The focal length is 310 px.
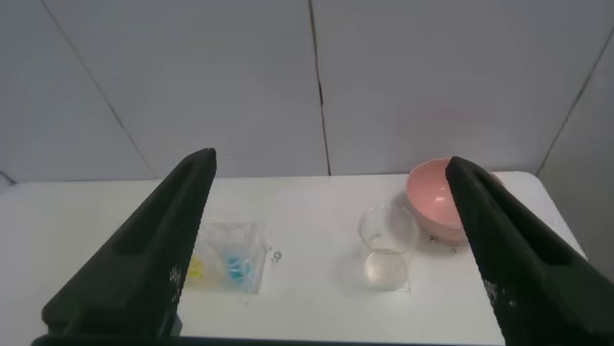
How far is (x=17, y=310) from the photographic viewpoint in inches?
20.39

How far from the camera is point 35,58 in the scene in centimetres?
52.5

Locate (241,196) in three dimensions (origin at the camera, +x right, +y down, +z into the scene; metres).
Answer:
(-0.130, 0.041, 0.641)

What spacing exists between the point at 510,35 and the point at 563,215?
461mm

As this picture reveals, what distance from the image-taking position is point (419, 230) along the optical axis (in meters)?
0.527

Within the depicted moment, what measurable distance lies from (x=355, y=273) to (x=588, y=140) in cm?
46.5

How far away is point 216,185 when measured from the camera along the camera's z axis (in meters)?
0.675

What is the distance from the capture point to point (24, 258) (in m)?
0.599

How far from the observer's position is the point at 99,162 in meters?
0.687

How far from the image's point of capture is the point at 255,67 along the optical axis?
1.636ft

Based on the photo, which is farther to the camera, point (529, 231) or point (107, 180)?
point (107, 180)

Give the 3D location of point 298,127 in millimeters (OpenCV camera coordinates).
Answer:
(-11, -90, 571)

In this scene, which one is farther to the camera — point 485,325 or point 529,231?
point 485,325

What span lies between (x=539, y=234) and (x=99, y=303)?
10.6 cm

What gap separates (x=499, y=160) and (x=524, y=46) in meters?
0.220

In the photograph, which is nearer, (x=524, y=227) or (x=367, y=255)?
(x=524, y=227)

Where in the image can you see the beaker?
(387, 248)

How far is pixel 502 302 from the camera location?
8.6 cm
